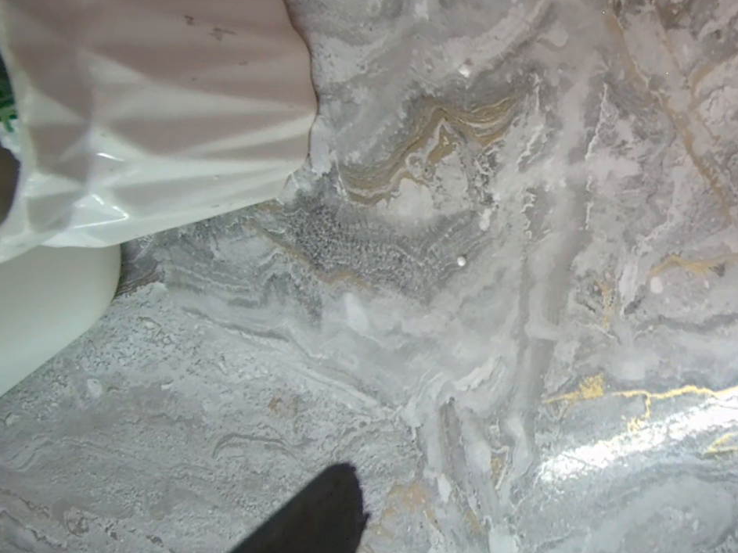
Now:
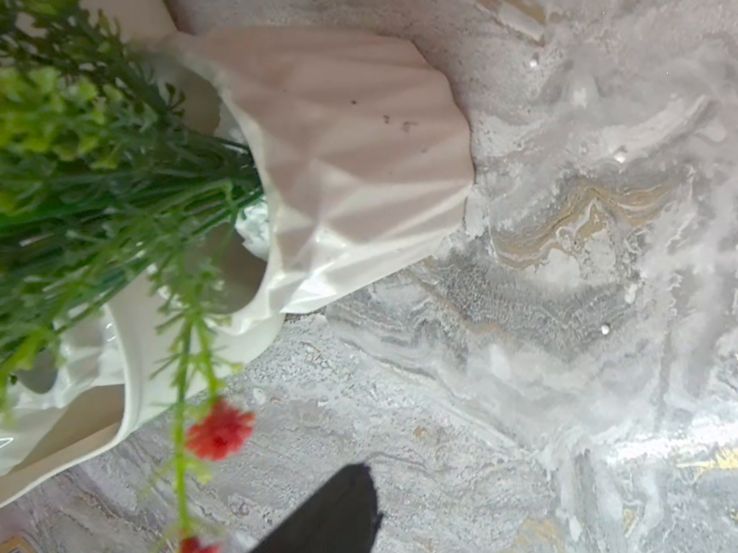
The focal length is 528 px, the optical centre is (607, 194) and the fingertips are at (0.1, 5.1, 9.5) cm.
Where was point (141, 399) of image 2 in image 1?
out of view
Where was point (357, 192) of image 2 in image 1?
[145, 92]
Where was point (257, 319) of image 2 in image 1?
[20, 240]
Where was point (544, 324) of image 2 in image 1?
[399, 263]
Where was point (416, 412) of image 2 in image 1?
[270, 382]
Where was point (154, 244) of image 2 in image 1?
out of view
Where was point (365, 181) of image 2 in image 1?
[157, 82]
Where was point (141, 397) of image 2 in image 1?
out of view
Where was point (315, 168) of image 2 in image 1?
[84, 58]
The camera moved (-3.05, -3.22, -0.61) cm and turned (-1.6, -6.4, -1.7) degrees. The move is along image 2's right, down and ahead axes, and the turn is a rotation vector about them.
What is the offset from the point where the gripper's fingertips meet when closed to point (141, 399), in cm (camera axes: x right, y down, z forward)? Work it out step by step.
In image 1: out of view, so can't triangulate
Estimated depth ~ 20.2 cm
Right of the camera ~ -17.9 cm
Down from the camera ~ 7.3 cm
From the fingertips = (right, down, depth) - fingertips = (-17.9, 7.3, 20.2) - (0.1, 5.1, 9.5) = (-18.0, 2.2, 10.7) cm
Between the fingers? no
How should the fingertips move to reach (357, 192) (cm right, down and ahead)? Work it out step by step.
In image 1: (145, 92)
Lens distortion: small
Without the rotation = (145, 92) rotated by (1.6, 6.4, 1.7) degrees = (241, 74)
Shift in y = 74 - 192 = -118 px
Pixels from centre = 74 - 194 = -120 px
Depth = (focal length * move down - pixels from centre * move ahead) / shift = (528 * (-3.22) - (-120) * (-0.61)) / (-118) = (-1700.16 - 73.2) / (-118) = -1773.36 / (-118) = 15.0 cm
Right of the camera = (x - centre x) * depth / focal length = (357 - 607) * 15.0 / 528 = -7.1 cm
Down from the camera = (y - centre y) * depth / focal length = (192 - 194) * 15.0 / 528 = -0.1 cm
From the fingertips = (right, down, depth) - fingertips = (-7.1, -0.1, 15.0) - (0.1, 5.1, 9.5) = (-7.2, -5.2, 5.5) cm
Between the fingers? no
